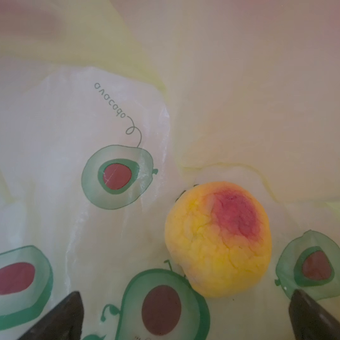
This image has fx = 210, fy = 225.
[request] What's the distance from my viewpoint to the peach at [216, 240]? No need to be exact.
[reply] 11 cm
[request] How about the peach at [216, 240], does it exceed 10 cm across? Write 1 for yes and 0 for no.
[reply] 0
